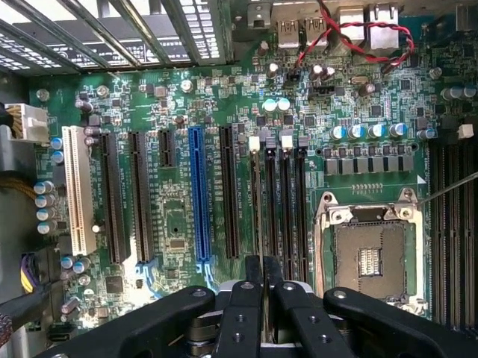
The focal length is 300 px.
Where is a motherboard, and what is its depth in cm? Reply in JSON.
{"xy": [184, 171], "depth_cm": 20.7}
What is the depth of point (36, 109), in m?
0.193
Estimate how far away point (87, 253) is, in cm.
19.7
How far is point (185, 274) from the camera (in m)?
0.211
